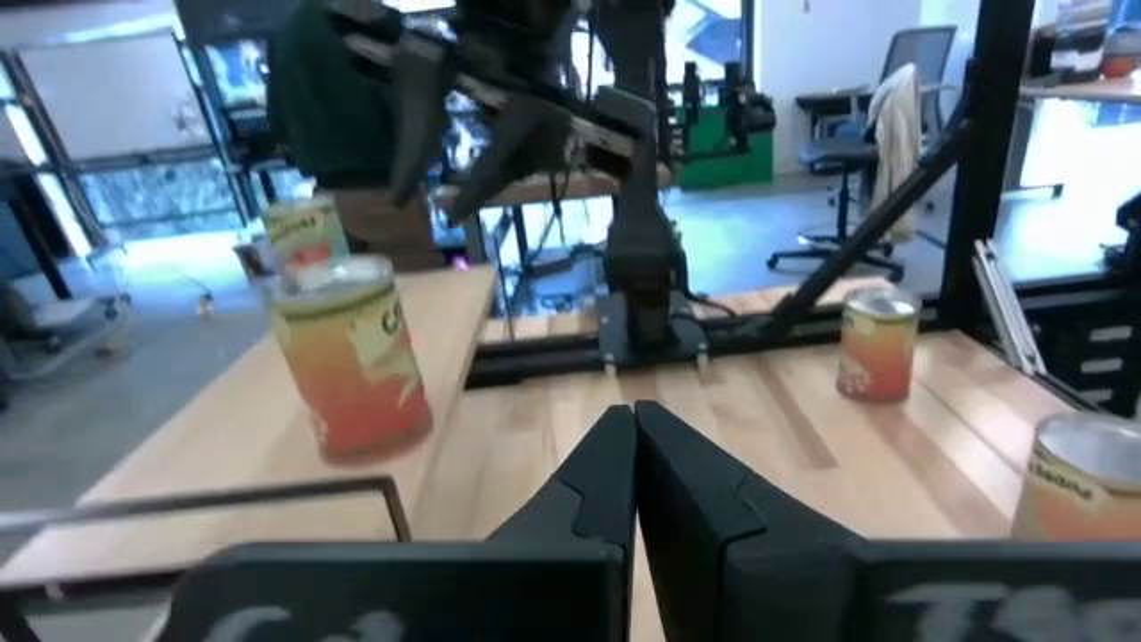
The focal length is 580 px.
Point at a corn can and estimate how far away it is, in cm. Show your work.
Position in the image: (881, 309)
Edge pixels: (873, 402), (882, 288)
Size in pixels = sqrt((882 - 873)^2 + (402 - 288)^2) = 114 px
True size ≈ 11.0 cm
Distance from the camera = focal length * true size / size in pixels = 580 * 11.0 / 114 = 56.0 cm
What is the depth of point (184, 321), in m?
3.364
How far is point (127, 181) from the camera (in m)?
4.007
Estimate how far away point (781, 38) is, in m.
4.424
